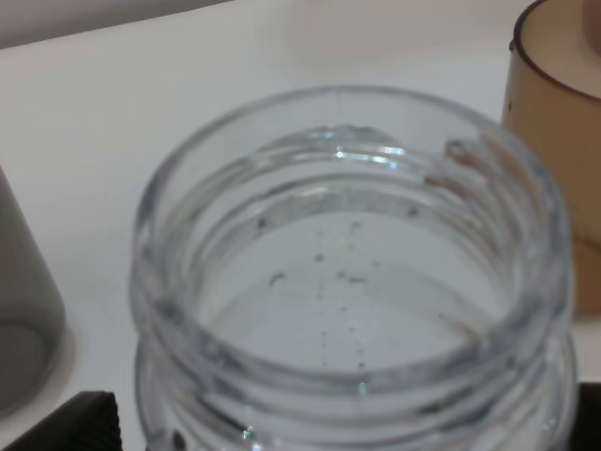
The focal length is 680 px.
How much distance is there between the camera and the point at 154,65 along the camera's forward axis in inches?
14.88

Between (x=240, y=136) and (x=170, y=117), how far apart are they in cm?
4.1

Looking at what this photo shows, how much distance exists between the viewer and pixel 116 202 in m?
0.294

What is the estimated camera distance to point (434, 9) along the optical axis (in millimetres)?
405

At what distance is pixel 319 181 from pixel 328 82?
85 millimetres

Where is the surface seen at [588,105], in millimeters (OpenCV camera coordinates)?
(75, -31, 177)

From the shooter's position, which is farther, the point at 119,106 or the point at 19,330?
the point at 119,106

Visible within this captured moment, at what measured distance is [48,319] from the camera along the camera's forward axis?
0.239 m

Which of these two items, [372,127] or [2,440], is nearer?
[2,440]

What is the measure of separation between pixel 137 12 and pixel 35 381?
289 mm

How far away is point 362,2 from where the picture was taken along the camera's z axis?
41.8cm

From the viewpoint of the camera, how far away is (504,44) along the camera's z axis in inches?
14.59

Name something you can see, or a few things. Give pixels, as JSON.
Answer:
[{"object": "bottle", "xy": [352, 308]}]

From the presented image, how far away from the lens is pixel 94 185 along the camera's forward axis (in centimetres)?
30.3

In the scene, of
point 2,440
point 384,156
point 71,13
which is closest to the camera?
point 2,440

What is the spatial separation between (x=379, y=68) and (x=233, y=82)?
7.8cm

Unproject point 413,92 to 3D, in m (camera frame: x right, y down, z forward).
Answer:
(0.056, -0.067, 0.340)

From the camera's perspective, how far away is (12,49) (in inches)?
15.76
